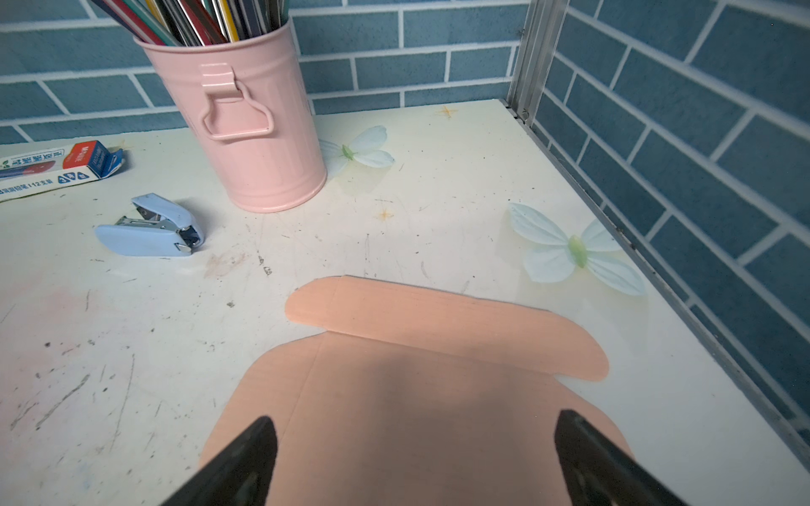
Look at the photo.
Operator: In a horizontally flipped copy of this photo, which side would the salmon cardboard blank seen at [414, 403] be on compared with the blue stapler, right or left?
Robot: left
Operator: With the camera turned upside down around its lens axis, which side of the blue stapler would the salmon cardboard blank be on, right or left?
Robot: left
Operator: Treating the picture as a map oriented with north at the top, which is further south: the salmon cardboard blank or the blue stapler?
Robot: the salmon cardboard blank
